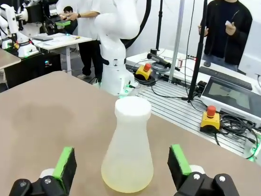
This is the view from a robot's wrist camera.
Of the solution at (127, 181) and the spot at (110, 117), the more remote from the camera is the spot at (110, 117).
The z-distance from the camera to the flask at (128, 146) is 24 centimetres.
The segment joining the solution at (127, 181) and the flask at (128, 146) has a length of 8 centimetres.
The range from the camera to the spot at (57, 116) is 48 centimetres.
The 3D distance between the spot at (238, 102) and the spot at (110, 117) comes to 70 centimetres.
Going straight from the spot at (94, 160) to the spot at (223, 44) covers 146 centimetres.
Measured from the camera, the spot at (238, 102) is 78 centimetres away.
